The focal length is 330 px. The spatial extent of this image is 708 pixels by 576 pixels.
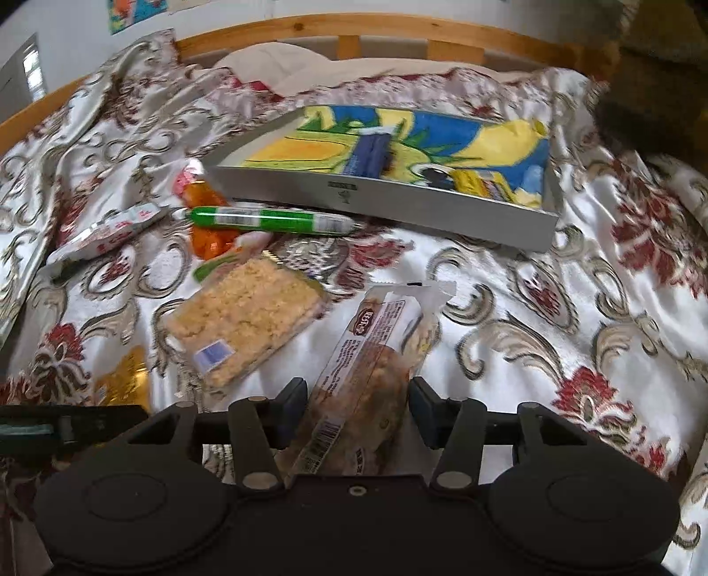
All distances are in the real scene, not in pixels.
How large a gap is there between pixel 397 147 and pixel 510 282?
0.23 meters

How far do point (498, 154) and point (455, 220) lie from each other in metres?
0.20

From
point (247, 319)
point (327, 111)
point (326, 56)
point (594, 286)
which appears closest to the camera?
point (247, 319)

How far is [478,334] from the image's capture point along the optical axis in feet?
0.65

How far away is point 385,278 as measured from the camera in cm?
24.1

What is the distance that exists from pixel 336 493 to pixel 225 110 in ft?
2.10

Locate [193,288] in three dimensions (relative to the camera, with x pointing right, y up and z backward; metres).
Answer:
(-0.129, 0.014, -0.236)

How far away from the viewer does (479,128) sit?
37.6cm

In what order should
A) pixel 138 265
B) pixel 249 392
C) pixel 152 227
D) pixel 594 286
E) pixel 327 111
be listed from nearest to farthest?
pixel 249 392
pixel 594 286
pixel 138 265
pixel 152 227
pixel 327 111

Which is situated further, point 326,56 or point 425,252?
point 326,56

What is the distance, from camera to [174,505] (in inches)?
1.70

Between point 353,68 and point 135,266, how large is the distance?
0.53 meters

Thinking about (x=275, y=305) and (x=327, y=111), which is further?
(x=327, y=111)

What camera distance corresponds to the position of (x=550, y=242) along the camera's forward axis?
211 millimetres

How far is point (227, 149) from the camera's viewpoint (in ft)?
1.12

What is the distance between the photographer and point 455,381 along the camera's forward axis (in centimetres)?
17.7

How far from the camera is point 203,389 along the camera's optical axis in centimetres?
17.9

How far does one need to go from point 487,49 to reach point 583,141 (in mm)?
349

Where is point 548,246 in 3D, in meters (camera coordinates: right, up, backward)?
(0.141, 0.044, -0.215)

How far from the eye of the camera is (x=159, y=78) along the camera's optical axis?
1.492 ft

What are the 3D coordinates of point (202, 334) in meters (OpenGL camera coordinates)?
(-0.099, -0.018, -0.193)

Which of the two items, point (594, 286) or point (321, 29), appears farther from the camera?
point (321, 29)

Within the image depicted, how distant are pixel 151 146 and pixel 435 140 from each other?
400mm
